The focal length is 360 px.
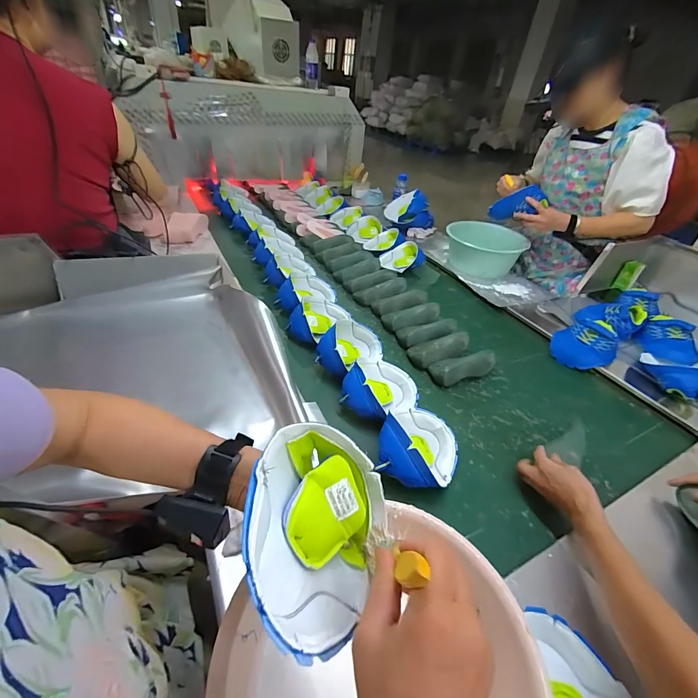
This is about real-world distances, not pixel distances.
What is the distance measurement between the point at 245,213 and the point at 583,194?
4.395 ft

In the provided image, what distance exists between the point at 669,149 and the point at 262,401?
1.400 m

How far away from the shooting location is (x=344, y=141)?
7.162 feet

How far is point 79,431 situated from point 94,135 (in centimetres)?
88.3

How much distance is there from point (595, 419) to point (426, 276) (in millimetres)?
804

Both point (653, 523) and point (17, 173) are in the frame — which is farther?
point (17, 173)

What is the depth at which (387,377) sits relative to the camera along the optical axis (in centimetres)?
84.0

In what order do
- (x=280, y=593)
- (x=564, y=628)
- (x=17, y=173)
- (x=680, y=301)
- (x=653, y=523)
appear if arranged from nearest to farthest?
(x=280, y=593) → (x=564, y=628) → (x=653, y=523) → (x=17, y=173) → (x=680, y=301)

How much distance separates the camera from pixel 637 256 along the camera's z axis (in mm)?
1418

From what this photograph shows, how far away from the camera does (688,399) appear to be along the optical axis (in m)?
0.879

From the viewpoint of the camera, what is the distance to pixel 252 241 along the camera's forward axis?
140.8cm

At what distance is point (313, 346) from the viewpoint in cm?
93.6

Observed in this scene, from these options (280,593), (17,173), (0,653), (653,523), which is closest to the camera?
(0,653)

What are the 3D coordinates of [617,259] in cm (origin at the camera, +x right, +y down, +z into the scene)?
(109.5, -36.4, 144.7)

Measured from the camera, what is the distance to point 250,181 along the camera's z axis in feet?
6.676

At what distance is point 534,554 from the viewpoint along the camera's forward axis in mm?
566

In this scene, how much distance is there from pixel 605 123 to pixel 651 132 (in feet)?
0.464

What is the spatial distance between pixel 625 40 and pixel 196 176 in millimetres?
1868

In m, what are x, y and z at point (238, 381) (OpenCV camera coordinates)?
(-0.247, 0.072, 0.794)

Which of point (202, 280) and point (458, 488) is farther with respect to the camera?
point (202, 280)

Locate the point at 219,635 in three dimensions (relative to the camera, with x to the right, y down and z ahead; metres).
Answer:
(-0.126, 0.277, 0.343)

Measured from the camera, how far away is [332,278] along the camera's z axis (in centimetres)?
130.9

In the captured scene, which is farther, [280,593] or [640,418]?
[640,418]
